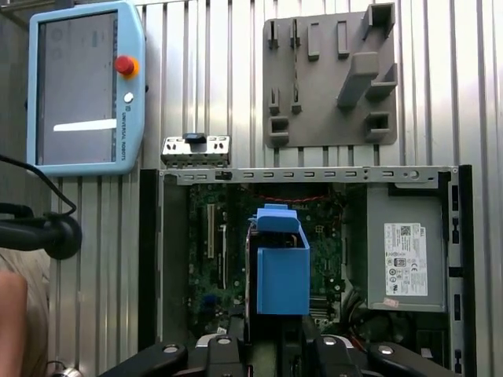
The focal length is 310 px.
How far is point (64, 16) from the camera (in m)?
0.545
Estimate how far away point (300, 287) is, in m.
0.120
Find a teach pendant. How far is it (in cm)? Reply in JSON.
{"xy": [82, 90], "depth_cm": 53.5}
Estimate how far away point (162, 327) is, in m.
0.358
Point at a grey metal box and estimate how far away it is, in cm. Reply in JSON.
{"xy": [405, 251], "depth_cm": 33.3}
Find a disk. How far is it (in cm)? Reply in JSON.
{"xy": [280, 274], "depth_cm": 12.0}
